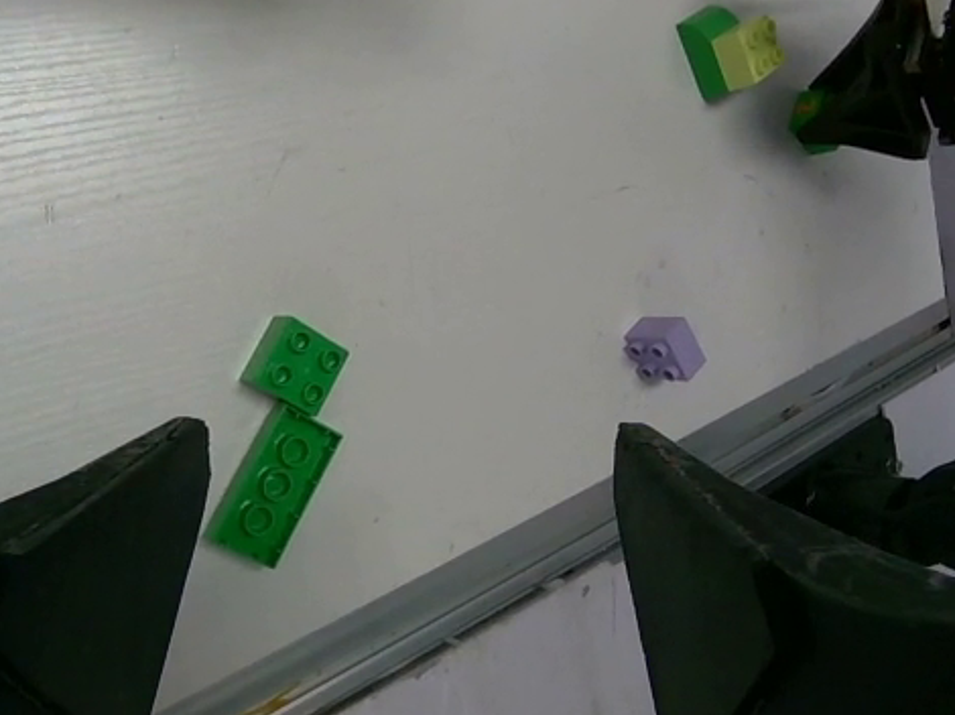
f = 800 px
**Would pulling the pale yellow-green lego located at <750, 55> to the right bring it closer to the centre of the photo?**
no

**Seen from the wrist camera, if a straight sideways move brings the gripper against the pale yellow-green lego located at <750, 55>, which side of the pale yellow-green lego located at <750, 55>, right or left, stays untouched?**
right

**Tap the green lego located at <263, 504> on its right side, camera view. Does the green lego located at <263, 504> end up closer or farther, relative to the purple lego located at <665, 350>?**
farther

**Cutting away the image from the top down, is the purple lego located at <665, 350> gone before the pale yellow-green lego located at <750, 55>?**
no

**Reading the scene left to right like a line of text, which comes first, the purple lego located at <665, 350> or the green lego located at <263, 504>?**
the green lego

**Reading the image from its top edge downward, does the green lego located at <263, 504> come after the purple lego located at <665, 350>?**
yes

